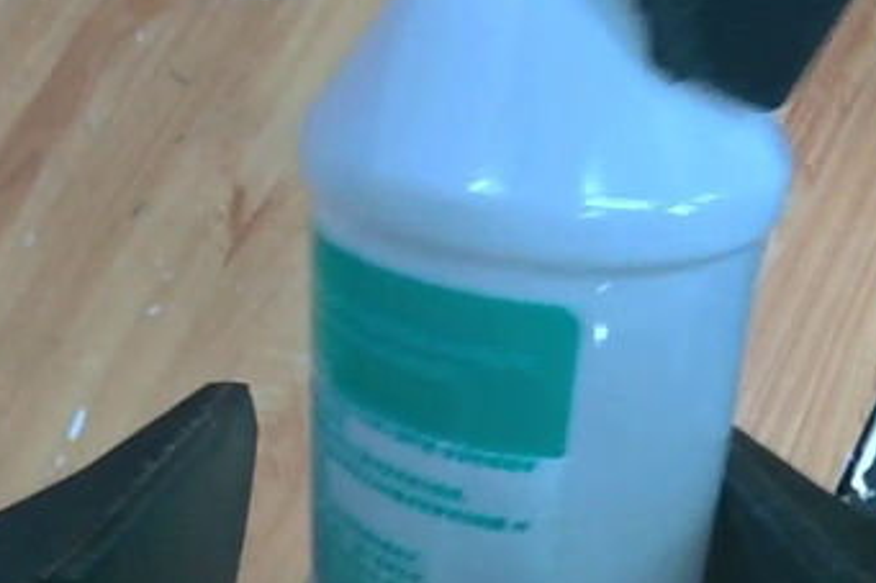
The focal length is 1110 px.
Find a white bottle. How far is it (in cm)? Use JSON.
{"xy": [551, 188], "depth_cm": 8.6}
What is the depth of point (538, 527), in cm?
9.7
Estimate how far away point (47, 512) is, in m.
0.099
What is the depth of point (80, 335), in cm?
31.4
